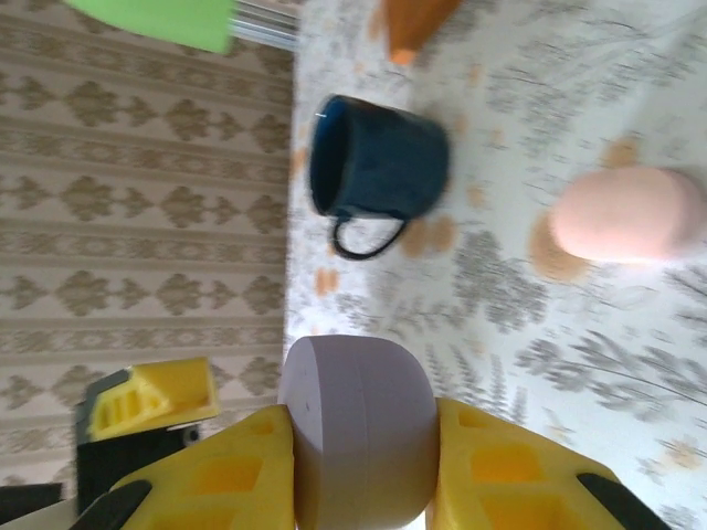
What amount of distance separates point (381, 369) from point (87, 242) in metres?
0.69

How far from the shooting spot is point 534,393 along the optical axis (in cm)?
24.9

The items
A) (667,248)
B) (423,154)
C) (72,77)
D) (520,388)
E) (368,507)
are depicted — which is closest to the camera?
(368,507)

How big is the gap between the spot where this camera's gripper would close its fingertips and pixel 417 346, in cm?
27.2

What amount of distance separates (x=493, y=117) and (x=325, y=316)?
33.0cm

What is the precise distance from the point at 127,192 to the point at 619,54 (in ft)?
2.18

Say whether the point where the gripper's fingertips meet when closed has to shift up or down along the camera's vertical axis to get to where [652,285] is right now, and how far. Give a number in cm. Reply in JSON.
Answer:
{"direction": "up", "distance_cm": 2.6}

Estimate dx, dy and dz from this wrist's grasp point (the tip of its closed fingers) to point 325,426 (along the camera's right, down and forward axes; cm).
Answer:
(-0.6, -0.9, -2.3)

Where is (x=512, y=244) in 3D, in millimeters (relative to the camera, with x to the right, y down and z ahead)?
(97, -13, 269)

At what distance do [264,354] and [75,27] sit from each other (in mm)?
585

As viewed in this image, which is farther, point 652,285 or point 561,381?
point 561,381

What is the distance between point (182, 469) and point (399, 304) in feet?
1.07

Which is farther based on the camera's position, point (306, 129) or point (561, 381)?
point (306, 129)

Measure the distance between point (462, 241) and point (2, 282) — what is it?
25.20 inches

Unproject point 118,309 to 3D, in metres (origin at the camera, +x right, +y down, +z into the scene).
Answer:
(-0.367, 0.069, 0.660)

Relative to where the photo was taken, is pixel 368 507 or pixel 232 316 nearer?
pixel 368 507

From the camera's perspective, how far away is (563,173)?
0.775ft

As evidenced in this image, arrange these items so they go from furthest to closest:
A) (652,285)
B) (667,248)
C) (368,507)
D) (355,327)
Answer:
(355,327) > (652,285) > (667,248) > (368,507)

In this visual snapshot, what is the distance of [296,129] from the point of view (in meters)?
0.68

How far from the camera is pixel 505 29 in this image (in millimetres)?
279

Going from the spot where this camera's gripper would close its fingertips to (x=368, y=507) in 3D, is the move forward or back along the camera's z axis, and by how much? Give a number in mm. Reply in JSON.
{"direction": "back", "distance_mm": 23}

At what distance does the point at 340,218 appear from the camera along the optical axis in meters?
0.32

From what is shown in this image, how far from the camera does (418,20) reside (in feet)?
1.11

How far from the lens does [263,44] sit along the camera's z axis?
75.3 cm

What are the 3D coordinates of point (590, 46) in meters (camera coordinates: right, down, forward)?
(0.123, -0.114, 0.224)

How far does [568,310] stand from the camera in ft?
0.76

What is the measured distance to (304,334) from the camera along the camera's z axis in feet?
2.00
